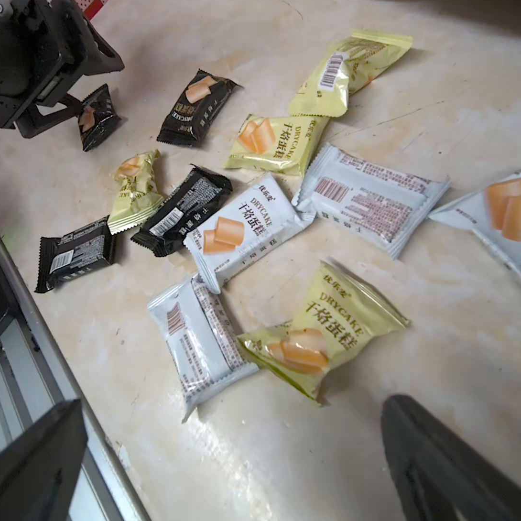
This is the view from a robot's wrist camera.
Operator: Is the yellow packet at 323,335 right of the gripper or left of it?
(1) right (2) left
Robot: (1)
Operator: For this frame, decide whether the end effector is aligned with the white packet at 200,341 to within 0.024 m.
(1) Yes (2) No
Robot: (2)
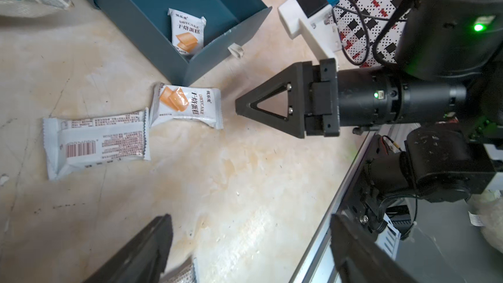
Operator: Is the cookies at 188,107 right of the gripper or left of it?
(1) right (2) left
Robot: (2)
